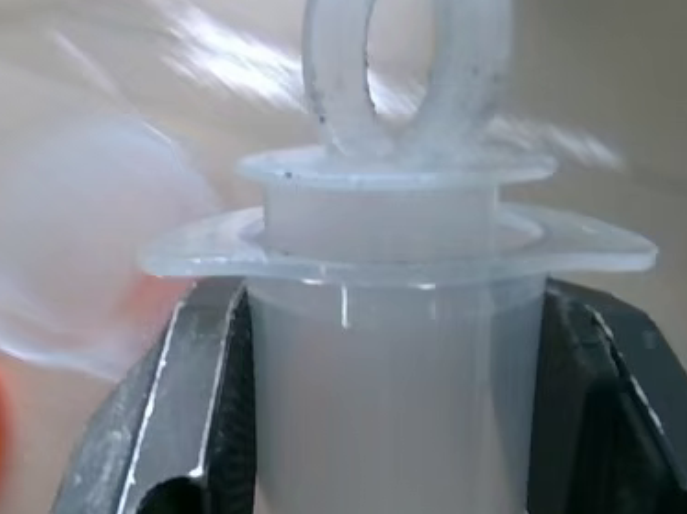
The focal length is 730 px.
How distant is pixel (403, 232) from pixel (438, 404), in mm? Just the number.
19
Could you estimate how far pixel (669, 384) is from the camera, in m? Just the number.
0.07
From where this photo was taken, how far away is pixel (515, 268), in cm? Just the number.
8
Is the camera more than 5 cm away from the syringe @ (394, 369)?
Yes
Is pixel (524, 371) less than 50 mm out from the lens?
No
